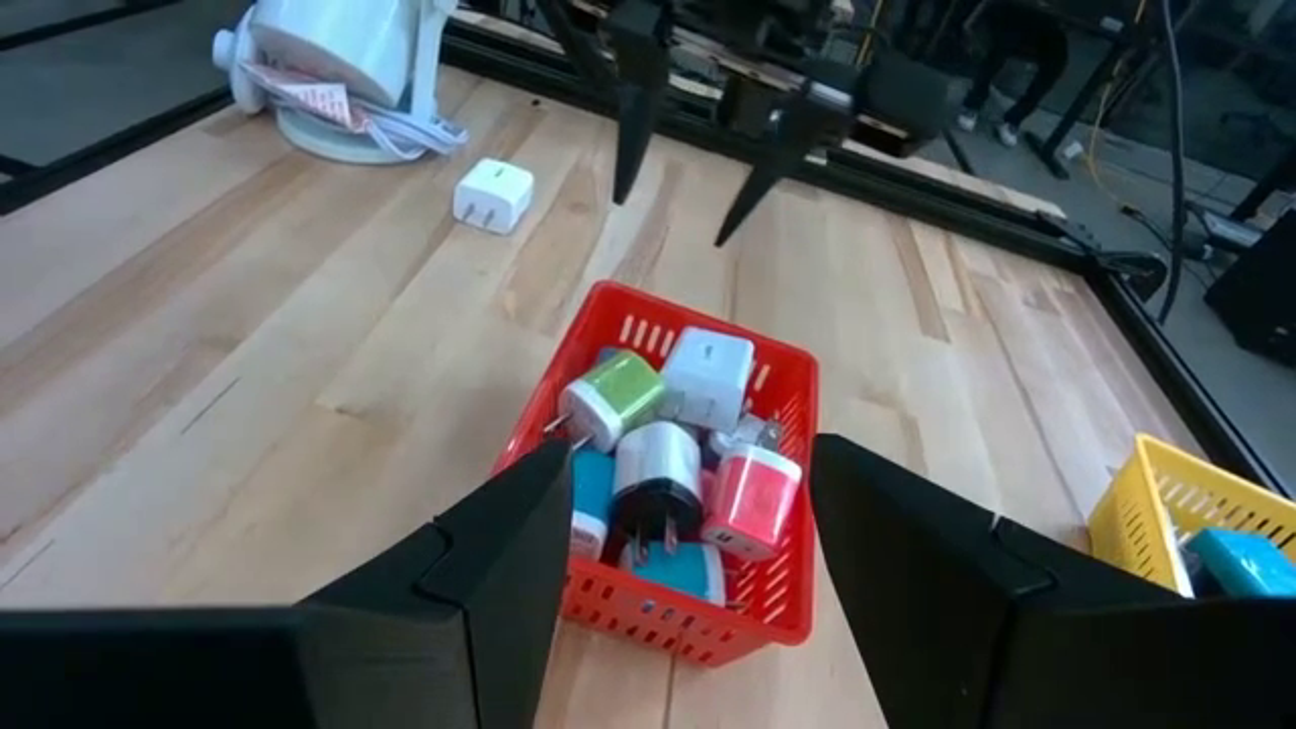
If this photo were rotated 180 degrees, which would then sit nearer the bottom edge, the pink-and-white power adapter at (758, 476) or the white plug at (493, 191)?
The white plug
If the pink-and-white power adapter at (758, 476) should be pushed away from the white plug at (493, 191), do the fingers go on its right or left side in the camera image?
Left
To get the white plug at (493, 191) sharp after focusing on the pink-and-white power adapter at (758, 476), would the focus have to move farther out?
Yes
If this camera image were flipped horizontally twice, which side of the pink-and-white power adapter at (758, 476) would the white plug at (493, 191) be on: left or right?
Left
